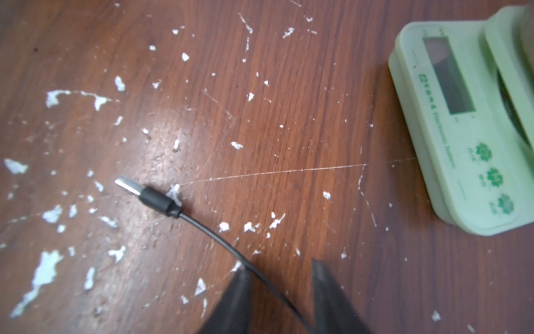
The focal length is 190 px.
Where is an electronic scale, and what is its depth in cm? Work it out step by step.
Pixel: (460, 67)
Endpoints: (456, 21), (480, 234)
Size in the image = sqrt((480 - 456)^2 + (234 - 21)^2) = 214 px
Real size: about 13.3 cm
Distance = focal length * real size / size in the image = 190 * 13.3 / 214 = 11.8 cm
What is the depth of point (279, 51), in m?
0.14
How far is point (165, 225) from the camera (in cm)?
10.3
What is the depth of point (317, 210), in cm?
11.4
